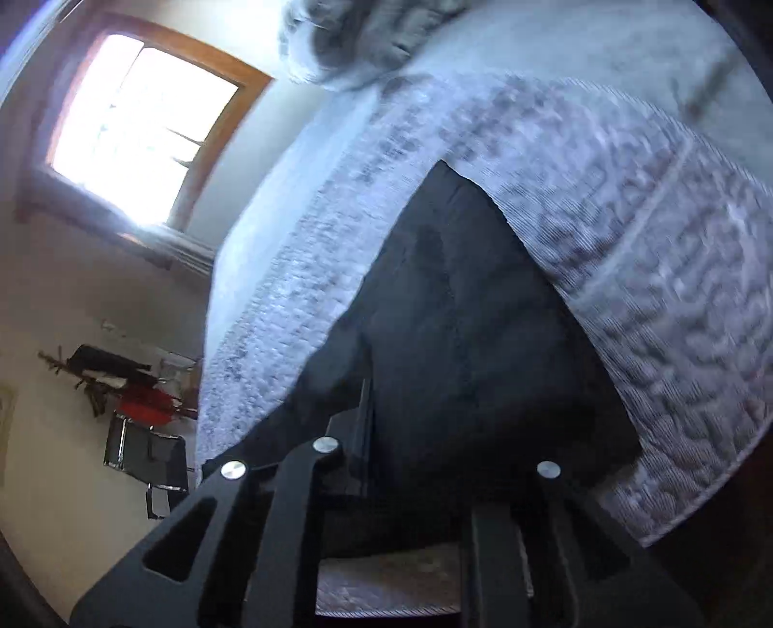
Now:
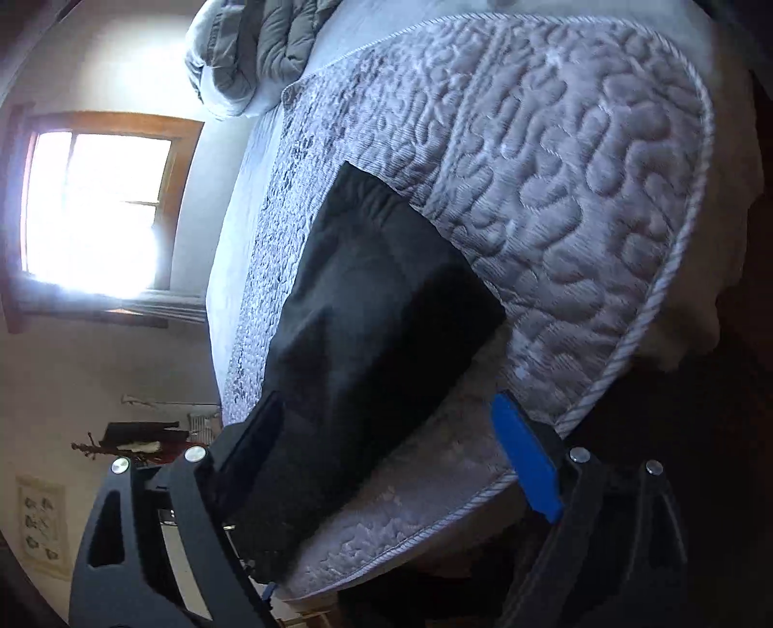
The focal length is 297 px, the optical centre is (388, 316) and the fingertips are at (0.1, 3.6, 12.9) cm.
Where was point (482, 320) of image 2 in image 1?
[619, 446]
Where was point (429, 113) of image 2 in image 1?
[609, 198]
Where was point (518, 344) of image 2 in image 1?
[640, 477]
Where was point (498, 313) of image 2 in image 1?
[635, 444]
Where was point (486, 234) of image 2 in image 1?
[644, 366]
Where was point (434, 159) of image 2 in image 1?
[599, 250]
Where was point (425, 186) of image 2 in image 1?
[580, 274]
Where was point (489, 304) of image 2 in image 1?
[626, 433]
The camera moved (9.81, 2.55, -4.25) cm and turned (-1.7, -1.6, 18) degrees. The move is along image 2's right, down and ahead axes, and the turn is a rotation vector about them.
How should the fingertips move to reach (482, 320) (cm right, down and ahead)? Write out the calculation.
In image 1: (619, 446)
Lens distortion: too large to triangulate
Depth ≈ 15.4 cm
Right of the camera ≈ 5.1 cm
Down from the camera ≈ 0.2 cm
Offset = (right, down, depth) − fingertips = (5.1, 0.2, 15.4) − (0.1, 3.6, 12.9) = (5.0, -3.4, 2.5) cm
Would closing now pinch that exact spot? no
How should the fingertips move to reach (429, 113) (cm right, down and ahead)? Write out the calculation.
In image 1: (609, 198)
Lens distortion: too large to triangulate
Depth ≈ 20.0 cm
Right of the camera ≈ 3.3 cm
Down from the camera ≈ -16.7 cm
Offset = (right, down, depth) − fingertips = (3.3, -16.7, 20.0) − (0.1, 3.6, 12.9) = (3.2, -20.3, 7.1) cm
Would closing now pinch that exact spot? no
